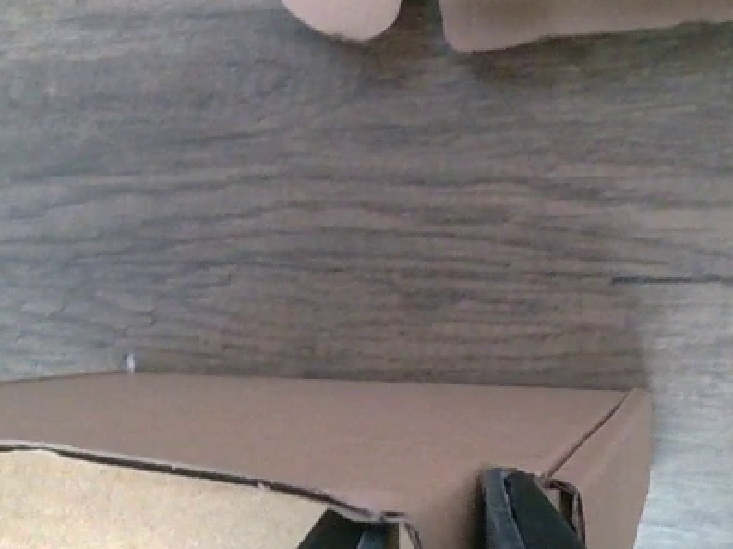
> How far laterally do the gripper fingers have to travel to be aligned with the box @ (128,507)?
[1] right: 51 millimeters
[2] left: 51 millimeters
2
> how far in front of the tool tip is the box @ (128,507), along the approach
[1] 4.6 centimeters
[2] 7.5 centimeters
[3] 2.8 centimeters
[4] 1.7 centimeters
4
